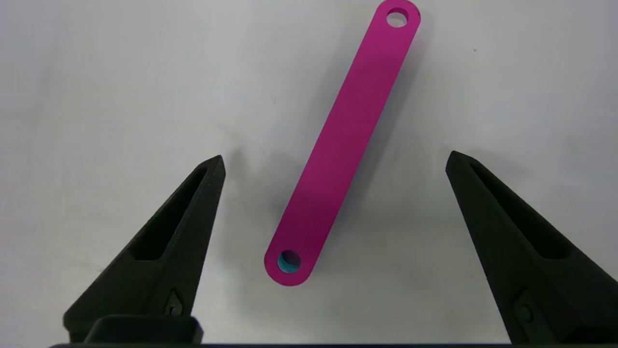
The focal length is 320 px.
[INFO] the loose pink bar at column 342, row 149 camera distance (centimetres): 13.0
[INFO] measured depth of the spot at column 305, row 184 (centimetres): 12.8
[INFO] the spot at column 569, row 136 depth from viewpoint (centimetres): 13.8
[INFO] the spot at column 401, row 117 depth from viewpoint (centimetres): 14.4
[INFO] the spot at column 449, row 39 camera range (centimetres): 14.8
